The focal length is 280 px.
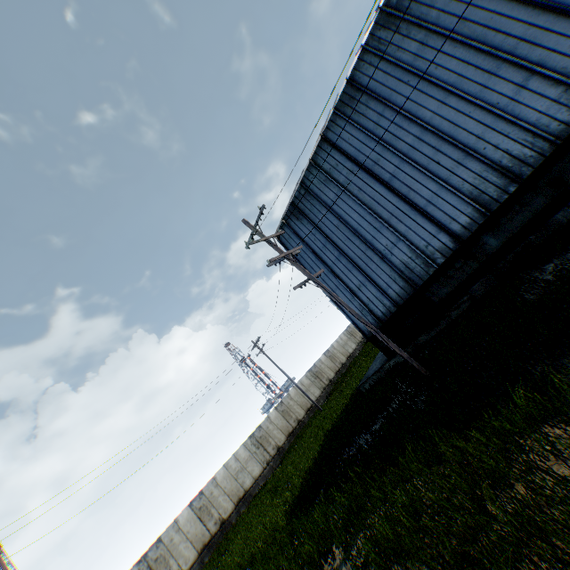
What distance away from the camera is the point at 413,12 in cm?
1204

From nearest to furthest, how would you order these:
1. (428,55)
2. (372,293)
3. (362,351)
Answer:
(428,55) → (372,293) → (362,351)

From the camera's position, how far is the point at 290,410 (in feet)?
100

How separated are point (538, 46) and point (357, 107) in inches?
275

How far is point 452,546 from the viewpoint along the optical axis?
404 centimetres

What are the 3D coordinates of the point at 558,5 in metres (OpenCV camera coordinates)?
(8.80, -8.97, 9.16)

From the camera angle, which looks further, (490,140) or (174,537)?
(174,537)

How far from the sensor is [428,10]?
11.6 m

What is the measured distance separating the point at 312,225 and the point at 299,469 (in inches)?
553

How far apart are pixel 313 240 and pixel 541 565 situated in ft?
53.1

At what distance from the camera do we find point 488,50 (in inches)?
412

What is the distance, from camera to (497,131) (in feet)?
35.4

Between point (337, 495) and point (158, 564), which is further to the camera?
point (158, 564)

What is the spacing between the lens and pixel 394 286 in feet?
48.9

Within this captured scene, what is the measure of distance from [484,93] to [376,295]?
9.59m

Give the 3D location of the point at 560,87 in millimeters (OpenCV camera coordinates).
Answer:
(9143, -6543, 9453)

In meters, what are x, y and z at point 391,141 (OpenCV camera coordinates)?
(5.10, -6.89, 13.66)

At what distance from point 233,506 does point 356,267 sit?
2131 centimetres

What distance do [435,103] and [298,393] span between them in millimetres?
28884

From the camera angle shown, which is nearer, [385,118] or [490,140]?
[490,140]

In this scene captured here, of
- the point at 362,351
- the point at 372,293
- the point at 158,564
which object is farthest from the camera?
the point at 362,351

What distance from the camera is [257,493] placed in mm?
21172

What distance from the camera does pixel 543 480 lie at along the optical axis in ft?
12.4
